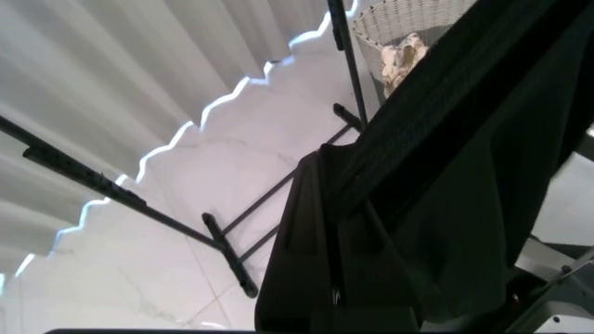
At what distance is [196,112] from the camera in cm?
147.7

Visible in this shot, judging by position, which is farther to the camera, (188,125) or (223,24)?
(188,125)

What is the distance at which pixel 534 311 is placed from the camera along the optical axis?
431mm

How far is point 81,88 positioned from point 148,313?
34.18 inches

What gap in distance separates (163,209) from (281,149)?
57.9 cm

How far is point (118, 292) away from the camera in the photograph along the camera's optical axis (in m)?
1.182

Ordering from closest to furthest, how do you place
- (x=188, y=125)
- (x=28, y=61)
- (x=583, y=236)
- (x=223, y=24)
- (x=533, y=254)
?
(x=533, y=254)
(x=583, y=236)
(x=28, y=61)
(x=223, y=24)
(x=188, y=125)

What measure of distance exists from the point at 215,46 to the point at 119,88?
0.432 meters

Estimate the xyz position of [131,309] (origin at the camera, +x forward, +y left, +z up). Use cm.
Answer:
(112.8, 61.7, -53.9)

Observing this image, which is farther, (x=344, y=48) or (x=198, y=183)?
(x=198, y=183)

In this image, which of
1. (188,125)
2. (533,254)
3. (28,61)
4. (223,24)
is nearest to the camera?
(533,254)

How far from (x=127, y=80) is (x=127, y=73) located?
2.7 centimetres

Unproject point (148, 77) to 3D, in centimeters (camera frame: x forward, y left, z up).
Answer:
(122.7, 60.0, 36.6)

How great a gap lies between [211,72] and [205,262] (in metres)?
0.834

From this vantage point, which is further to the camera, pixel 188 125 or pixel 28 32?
pixel 188 125

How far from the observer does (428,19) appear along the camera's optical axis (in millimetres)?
941

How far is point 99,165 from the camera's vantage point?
1322 mm

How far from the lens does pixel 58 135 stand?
3.779 ft

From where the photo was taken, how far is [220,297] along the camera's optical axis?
1.054 m

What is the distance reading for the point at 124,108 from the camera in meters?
1.245

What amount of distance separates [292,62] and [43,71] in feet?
3.337

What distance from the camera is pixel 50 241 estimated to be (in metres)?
1.387

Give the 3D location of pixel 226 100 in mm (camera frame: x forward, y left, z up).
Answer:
(1532, 344, 337)
